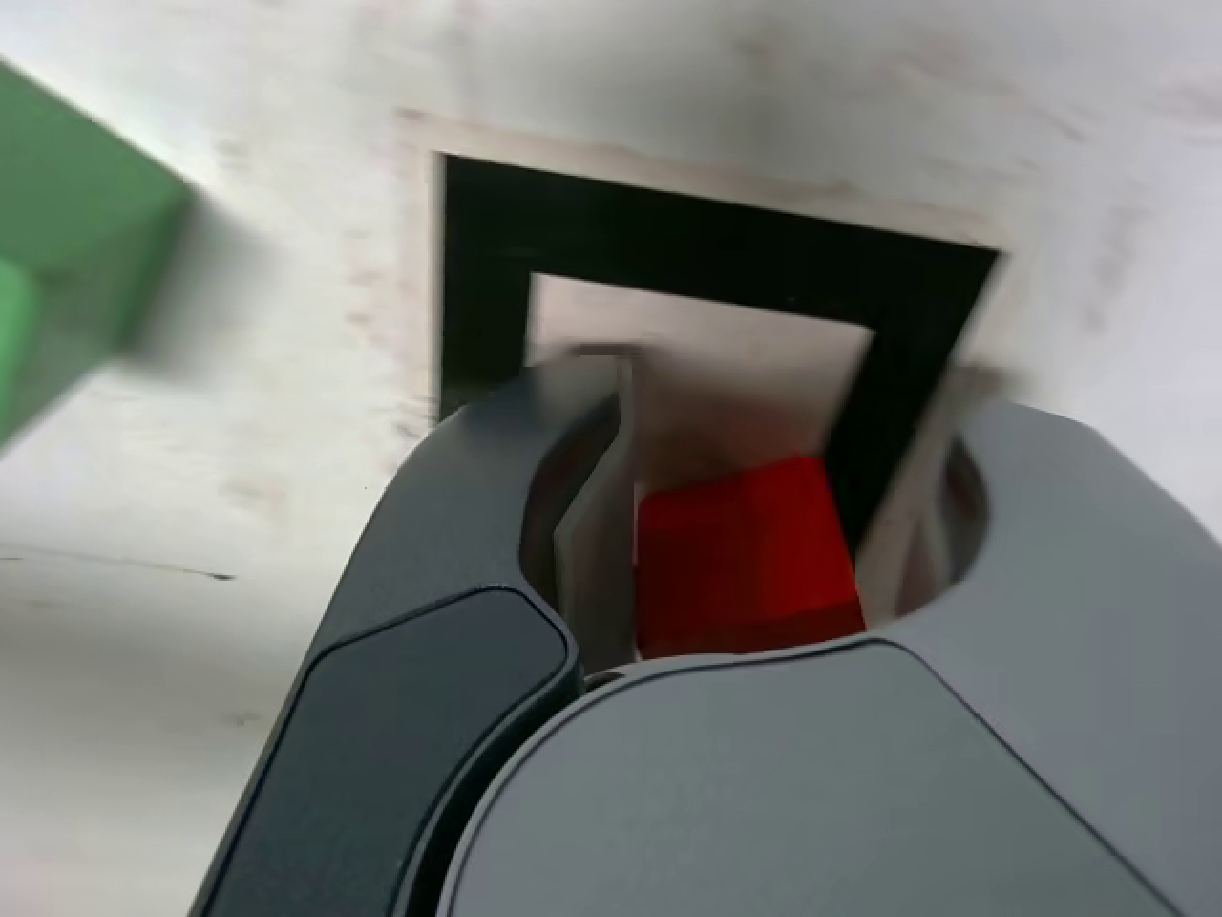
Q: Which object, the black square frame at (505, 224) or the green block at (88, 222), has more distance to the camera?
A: It would be the black square frame.
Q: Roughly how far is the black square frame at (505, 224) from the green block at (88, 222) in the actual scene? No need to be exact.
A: Just about 6 cm.
